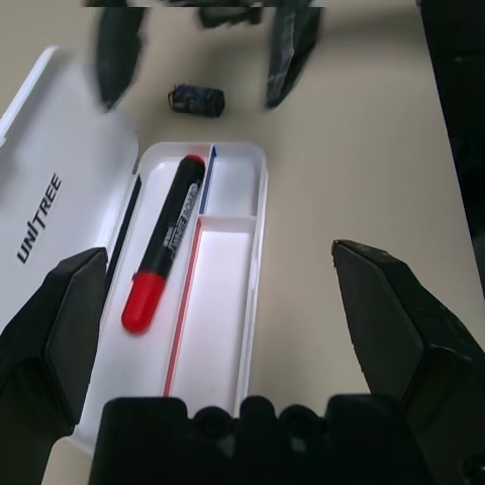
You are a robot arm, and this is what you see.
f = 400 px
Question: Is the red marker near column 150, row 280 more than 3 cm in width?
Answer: No.

